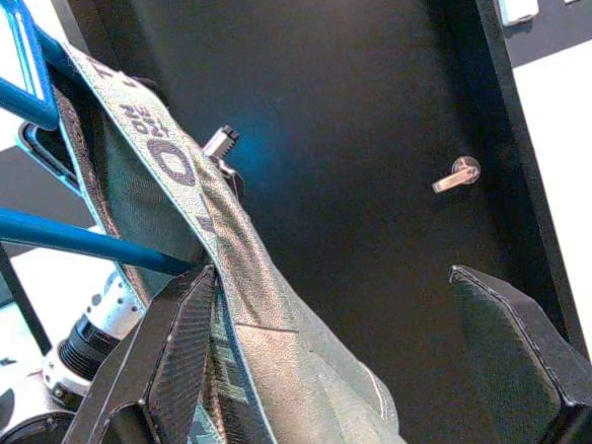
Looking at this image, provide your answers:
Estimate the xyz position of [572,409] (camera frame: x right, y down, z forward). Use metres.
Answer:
(0.044, 0.030, 0.065)

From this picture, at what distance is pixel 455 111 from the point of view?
0.88m

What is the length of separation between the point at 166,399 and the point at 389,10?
93.1 centimetres

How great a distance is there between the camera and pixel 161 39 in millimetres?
861

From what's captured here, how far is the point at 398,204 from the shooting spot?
2.981ft

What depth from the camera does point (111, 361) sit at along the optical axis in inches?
3.03

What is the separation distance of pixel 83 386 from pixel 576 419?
33.0 cm

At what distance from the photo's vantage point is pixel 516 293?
9.0 cm

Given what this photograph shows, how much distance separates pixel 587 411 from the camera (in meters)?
0.06

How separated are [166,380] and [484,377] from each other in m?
0.07

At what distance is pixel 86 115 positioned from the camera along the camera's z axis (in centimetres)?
12.3

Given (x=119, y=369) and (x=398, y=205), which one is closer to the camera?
(x=119, y=369)

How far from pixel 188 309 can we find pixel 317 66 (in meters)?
0.86

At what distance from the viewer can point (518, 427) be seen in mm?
79

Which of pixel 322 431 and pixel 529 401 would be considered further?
pixel 322 431

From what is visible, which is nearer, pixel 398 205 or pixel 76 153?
pixel 76 153

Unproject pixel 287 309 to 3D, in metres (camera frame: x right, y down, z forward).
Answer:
(-0.003, 0.026, 0.123)

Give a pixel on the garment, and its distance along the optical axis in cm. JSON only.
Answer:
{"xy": [228, 290], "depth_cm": 11.4}
